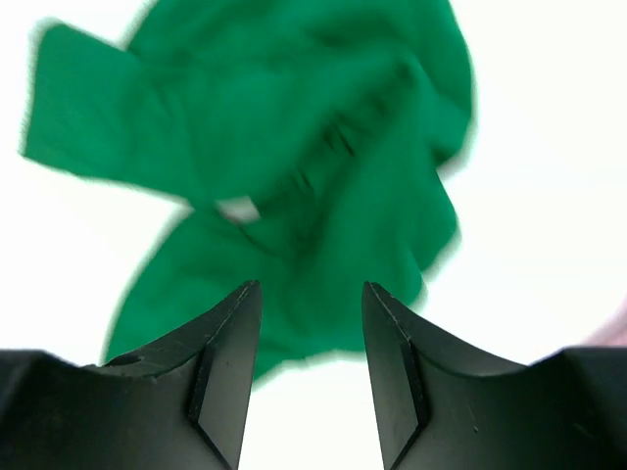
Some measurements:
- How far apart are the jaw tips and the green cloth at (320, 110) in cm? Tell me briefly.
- Something like 14.1cm.
